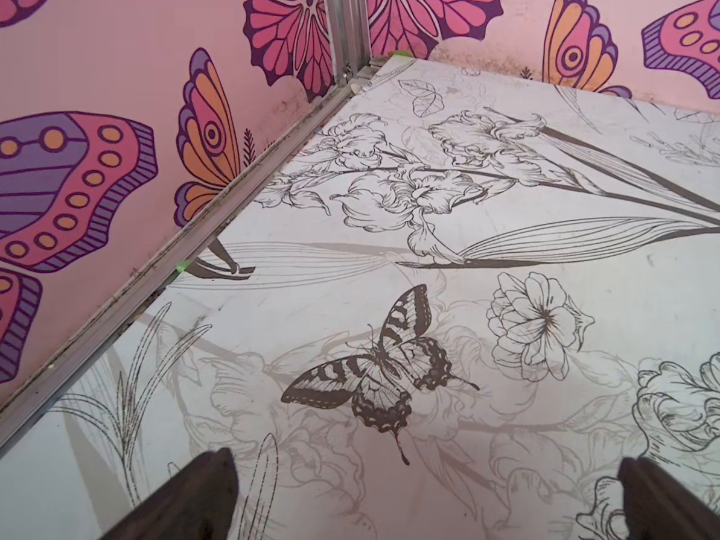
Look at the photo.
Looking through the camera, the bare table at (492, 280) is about 22.9 centimetres away.
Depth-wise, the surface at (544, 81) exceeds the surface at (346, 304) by 15.5 centimetres.
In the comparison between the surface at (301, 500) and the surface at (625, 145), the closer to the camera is the surface at (301, 500).
